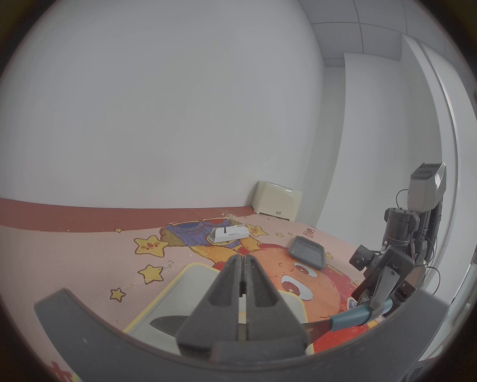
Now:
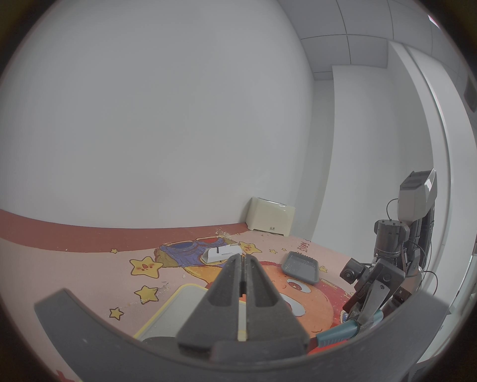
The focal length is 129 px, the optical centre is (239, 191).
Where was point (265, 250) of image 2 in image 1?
[271, 233]
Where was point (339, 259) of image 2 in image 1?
[344, 248]
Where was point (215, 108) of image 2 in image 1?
[224, 87]
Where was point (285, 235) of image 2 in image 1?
[291, 220]
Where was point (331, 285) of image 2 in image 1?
[337, 272]
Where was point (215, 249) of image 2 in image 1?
[222, 229]
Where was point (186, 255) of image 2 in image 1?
[193, 234]
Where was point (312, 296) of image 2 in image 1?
[319, 281]
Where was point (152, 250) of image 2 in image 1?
[157, 229]
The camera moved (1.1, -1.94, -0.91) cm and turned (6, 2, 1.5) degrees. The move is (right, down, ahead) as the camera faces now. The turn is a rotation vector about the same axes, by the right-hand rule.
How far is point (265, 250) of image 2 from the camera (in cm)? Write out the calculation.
In image 1: (271, 233)
Lens distortion: small
With the camera's turn undone = (271, 233) rotated by (-6, -2, -1.5) degrees = (269, 247)
Parallax in x = 269 - 265 = 4 px, too small to triangulate
Depth ≈ 42.5 cm
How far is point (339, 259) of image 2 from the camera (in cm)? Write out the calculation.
In image 1: (344, 248)
Lens distortion: too large to triangulate
Depth ≈ 42.9 cm
